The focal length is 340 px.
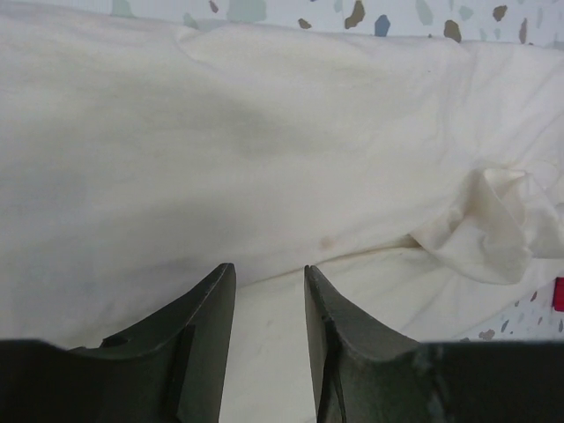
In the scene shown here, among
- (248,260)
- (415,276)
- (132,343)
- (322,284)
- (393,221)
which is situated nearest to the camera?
(132,343)

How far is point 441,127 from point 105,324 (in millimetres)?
244

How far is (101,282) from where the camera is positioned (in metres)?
0.151

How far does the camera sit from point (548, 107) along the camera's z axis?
31.6 cm

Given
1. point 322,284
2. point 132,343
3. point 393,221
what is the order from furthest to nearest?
1. point 393,221
2. point 322,284
3. point 132,343

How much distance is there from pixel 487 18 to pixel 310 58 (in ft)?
0.605

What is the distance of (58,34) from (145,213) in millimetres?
75

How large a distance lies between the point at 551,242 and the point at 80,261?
33.6 centimetres

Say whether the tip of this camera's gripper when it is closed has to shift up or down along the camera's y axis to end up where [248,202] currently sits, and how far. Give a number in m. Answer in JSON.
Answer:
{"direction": "up", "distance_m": 0.031}

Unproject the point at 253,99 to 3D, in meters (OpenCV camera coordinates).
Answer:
(-0.016, -0.054, 0.161)

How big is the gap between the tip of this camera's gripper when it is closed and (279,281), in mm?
55

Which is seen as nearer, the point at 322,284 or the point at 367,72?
the point at 322,284

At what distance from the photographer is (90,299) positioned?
150mm

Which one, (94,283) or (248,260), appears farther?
(248,260)

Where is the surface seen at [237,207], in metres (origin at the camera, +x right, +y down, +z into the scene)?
(-0.026, -0.004, 0.179)

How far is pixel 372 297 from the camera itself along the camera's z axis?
0.799ft

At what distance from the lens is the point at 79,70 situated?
0.424 ft

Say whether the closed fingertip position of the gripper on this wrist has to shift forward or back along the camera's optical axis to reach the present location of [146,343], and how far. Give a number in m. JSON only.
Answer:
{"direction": "back", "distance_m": 0.079}

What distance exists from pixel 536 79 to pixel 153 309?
1.174 feet

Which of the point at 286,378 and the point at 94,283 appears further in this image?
the point at 286,378

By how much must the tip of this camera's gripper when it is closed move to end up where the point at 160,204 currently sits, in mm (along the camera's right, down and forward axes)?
(-51, -29, 10)

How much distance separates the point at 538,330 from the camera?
412mm

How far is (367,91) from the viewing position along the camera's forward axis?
0.194 meters

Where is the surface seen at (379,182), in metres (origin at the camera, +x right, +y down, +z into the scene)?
(0.061, -0.021, 0.229)

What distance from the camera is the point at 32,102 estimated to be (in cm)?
12.8

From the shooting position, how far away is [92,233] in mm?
146

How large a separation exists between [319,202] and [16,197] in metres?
0.144
